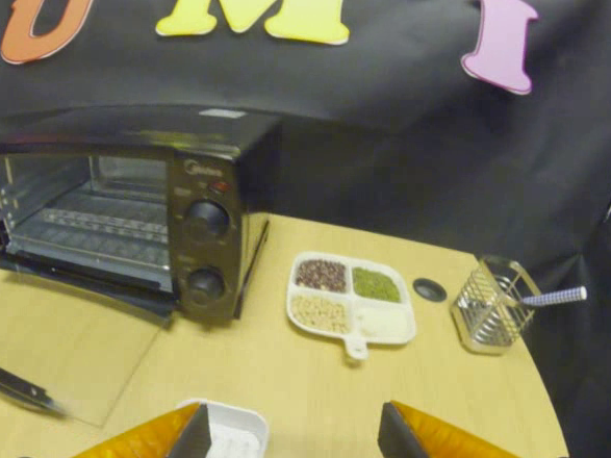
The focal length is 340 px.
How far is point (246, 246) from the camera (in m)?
0.295
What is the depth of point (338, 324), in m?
0.361
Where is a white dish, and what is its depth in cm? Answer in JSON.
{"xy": [380, 320], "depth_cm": 37.5}
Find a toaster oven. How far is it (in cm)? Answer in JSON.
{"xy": [121, 193], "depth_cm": 46.5}
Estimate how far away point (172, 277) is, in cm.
30.1
